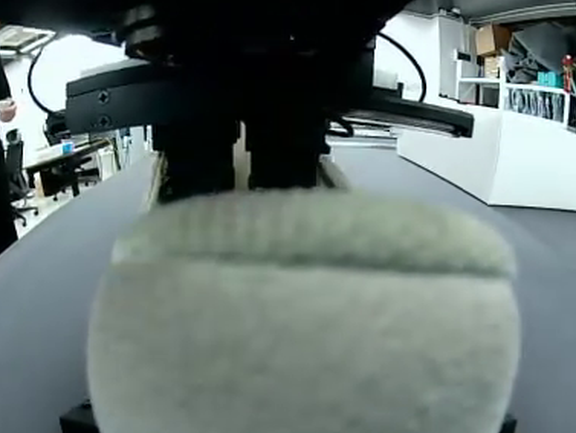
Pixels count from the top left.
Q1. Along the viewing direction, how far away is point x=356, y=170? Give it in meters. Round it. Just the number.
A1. 0.57

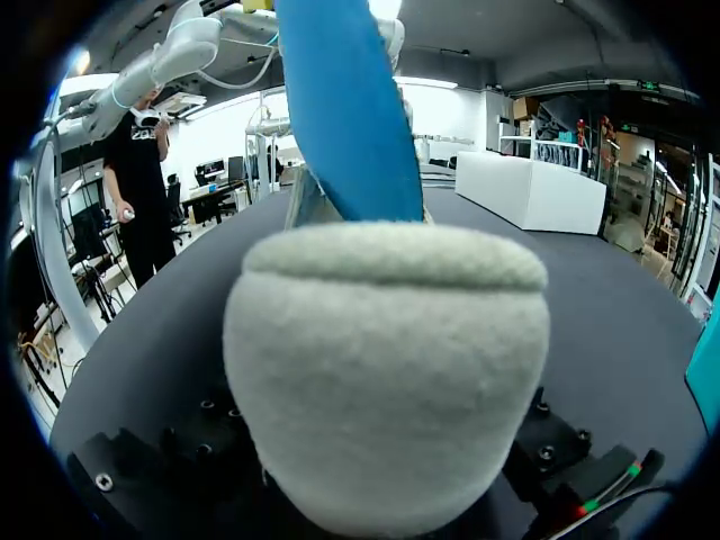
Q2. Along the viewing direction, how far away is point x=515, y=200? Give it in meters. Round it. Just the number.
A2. 0.41

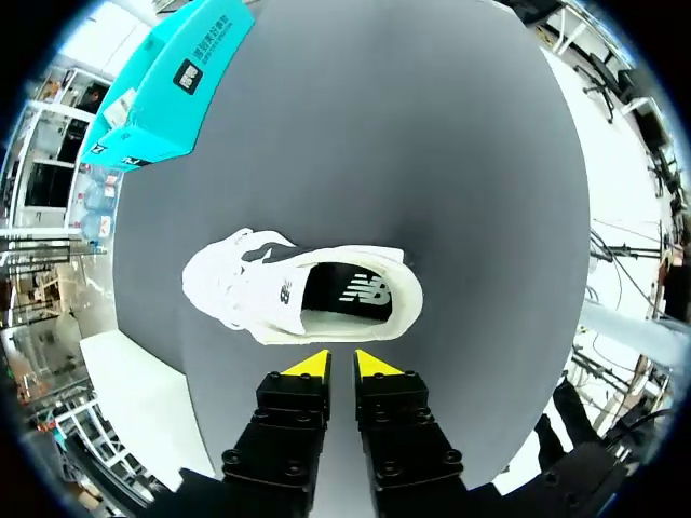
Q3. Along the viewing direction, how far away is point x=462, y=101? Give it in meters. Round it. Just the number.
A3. 0.23

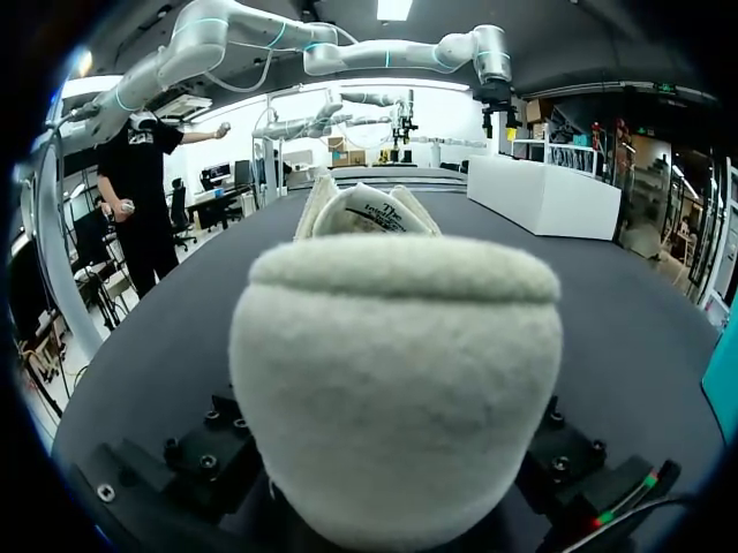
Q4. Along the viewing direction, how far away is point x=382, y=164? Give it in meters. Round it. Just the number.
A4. 3.38

